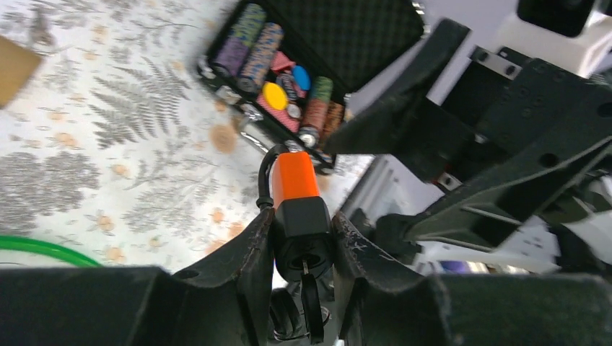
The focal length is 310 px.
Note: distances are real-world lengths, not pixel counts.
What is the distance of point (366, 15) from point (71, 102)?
507 mm

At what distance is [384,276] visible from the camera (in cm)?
7.2

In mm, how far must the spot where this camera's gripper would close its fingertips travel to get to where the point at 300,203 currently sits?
36

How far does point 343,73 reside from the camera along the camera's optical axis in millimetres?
673

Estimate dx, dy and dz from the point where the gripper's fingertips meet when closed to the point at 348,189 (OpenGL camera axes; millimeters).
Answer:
(90, -9, -521)

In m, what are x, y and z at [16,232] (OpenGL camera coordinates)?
(-0.264, -0.051, -0.279)

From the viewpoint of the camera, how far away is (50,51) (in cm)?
33.5

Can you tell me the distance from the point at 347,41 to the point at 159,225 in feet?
1.617

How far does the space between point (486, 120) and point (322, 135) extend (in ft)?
1.355

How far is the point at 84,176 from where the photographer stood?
0.327m

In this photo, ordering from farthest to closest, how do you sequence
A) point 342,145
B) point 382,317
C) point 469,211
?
point 342,145, point 469,211, point 382,317

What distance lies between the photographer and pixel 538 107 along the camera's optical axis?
174mm

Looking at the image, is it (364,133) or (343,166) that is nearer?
(364,133)

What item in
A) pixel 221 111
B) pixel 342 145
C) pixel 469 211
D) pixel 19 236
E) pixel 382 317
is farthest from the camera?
pixel 221 111

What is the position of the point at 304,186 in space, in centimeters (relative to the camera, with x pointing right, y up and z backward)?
(-0.1, -0.4, -12.2)

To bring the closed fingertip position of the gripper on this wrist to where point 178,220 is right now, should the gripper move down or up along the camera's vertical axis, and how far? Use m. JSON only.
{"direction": "down", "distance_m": 0.037}

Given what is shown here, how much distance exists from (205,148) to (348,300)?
16.04 inches

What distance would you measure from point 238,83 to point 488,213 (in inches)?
16.03

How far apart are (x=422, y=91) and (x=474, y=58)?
40 millimetres

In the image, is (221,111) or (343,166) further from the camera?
(343,166)

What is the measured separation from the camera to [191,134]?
43.3cm

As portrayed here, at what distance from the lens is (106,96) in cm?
36.5

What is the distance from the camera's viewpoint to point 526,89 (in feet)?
0.586

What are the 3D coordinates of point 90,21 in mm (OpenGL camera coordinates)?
(-265, 189, -375)

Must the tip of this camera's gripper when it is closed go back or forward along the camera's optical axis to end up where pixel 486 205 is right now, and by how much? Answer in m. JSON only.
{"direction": "forward", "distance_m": 0.021}

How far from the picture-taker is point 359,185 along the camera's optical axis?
709mm
